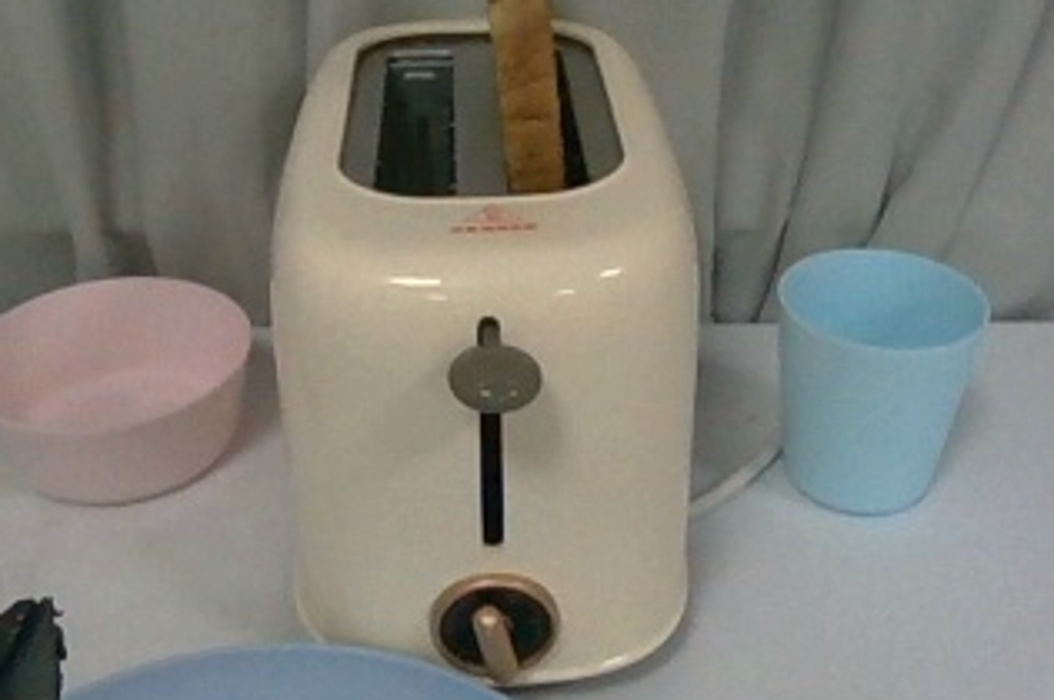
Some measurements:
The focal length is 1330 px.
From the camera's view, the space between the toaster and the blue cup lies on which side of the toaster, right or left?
Right
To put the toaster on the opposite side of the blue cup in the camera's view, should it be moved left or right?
Right
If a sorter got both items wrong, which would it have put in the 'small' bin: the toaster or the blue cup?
The toaster
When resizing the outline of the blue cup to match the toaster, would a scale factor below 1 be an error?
Yes
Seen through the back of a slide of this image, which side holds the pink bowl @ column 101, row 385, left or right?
Right
